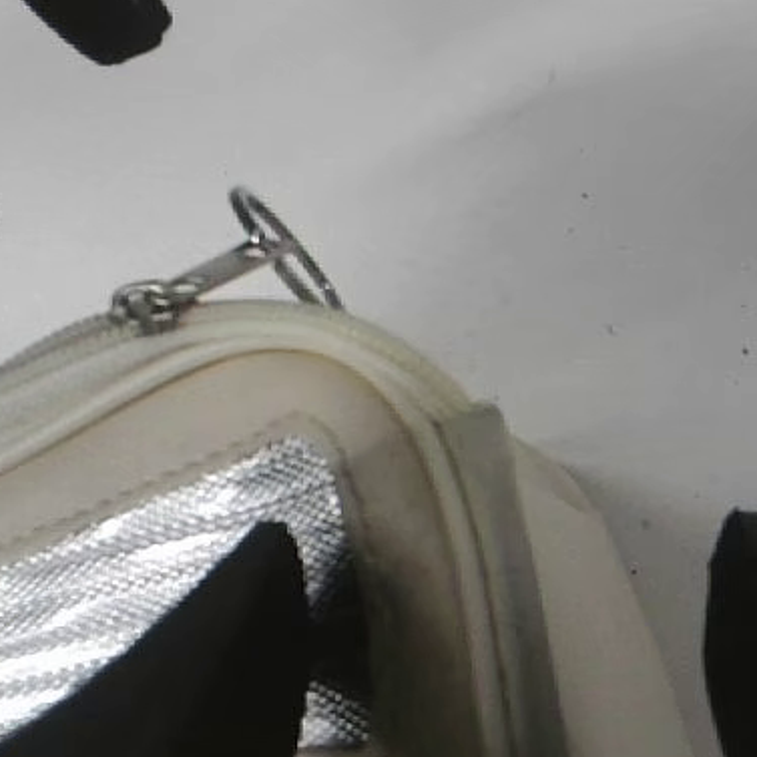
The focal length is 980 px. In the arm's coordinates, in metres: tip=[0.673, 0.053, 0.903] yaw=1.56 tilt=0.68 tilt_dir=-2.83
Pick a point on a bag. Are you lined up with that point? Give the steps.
Bag: at (245, 629)
Going straight down, the gripper lands at: (625, 604)
Gap right in the image ≈ -0.019 m
Gap up in the image ≈ -0.002 m
Image right, in the arm's axes = (cos(yaw), sin(yaw)) = (cos(1.56), sin(1.56)) = (0.011, 1.000)
Image up, in the arm's axes = (-sin(yaw), cos(yaw)) = (-1.000, 0.011)
Move = gap right × image right + gap up × image up = -0.019 × (0.011, 1.000) + (-0.002) × (-1.000, 0.011) = (0.002, -0.019) m
New position = tip + move = (0.673, 0.053) + (0.002, -0.019) = (0.675, 0.034) m
Distance to move = √(0.002² + (-0.019)²) = 0.019 m
Lined up (within 0.02 m)? 0.019 < 0.02, so yes
